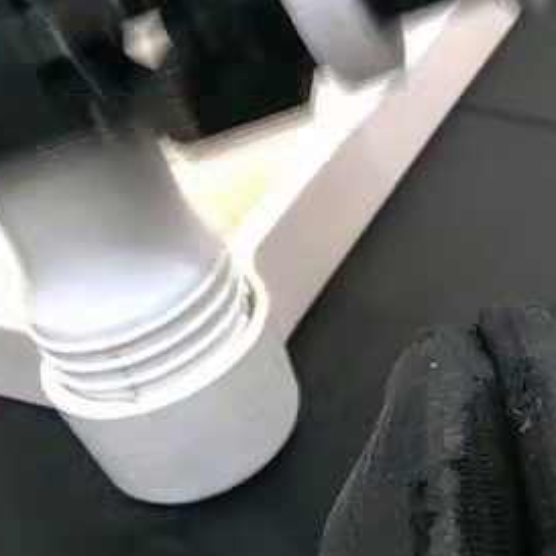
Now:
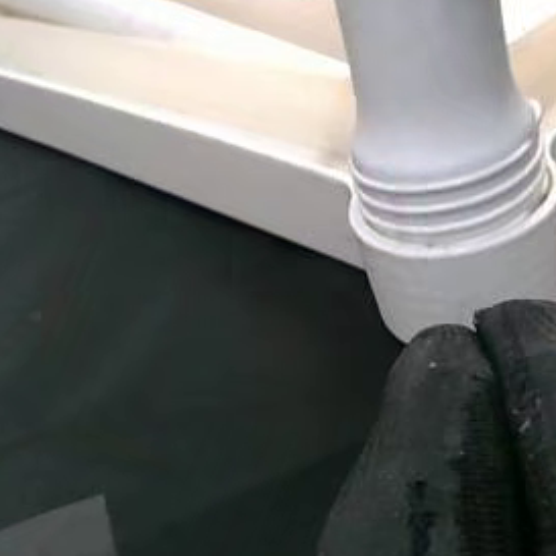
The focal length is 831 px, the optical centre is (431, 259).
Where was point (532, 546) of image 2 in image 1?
on the gripper
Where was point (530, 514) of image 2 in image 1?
on the gripper
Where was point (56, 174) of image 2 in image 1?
out of view
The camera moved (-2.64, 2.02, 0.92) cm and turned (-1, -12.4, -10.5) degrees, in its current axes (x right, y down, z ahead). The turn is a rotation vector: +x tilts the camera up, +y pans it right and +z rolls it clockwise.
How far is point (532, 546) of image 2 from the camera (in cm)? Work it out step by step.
Match in image 1: it moves with the camera, so can't triangulate
Estimated depth: about 6.2 cm
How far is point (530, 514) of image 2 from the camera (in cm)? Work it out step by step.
Match in image 1: it moves with the camera, so can't triangulate
Estimated depth: about 6.4 cm
